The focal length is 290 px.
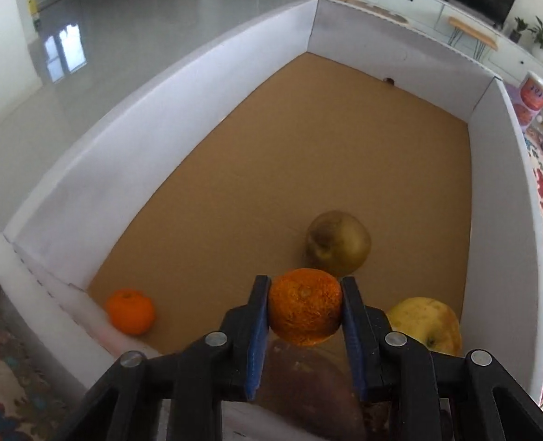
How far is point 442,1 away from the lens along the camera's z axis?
64.49 inches

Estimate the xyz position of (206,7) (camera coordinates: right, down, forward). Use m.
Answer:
(-0.596, -1.743, 1.852)

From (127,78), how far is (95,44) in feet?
2.499

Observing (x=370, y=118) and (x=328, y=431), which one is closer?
(x=328, y=431)

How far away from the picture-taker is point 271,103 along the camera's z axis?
1.022ft

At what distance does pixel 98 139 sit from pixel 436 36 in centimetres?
289.1

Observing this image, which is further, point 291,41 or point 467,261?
point 291,41

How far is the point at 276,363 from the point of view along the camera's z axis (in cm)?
15.4

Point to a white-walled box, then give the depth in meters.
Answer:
[158,89], 0.172 meters

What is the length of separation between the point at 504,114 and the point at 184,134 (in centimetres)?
34.4

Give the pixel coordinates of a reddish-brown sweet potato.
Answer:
(316, 396)

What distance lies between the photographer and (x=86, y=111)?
1113 millimetres

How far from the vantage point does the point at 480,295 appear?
0.597 feet

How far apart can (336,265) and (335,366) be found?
0.066 metres

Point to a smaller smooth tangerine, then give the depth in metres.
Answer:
(130, 311), 0.163 metres

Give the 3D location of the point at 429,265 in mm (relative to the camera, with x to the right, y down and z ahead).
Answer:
(136, 41, 221)

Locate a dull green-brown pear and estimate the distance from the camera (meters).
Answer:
[338, 245], 0.179 meters

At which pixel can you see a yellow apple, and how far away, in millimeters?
(424,324), 145 millimeters

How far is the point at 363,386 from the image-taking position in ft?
0.221

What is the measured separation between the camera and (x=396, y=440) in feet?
0.156

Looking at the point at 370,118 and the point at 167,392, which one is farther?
the point at 370,118

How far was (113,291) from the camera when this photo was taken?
19.0 centimetres
